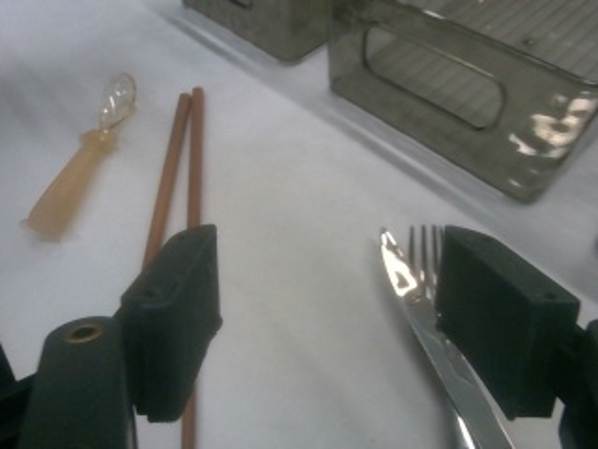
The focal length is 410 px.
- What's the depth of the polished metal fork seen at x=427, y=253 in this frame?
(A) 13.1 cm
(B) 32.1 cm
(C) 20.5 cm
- (C)
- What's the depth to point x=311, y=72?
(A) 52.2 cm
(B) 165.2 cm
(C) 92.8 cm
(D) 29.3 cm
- (D)
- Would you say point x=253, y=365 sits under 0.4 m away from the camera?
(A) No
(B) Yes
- (B)
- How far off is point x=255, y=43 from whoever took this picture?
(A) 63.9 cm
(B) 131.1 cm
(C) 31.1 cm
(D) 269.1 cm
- (C)
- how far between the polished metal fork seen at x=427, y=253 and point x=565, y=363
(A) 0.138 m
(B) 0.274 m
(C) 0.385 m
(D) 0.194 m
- (A)
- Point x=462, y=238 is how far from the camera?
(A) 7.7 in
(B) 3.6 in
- (B)
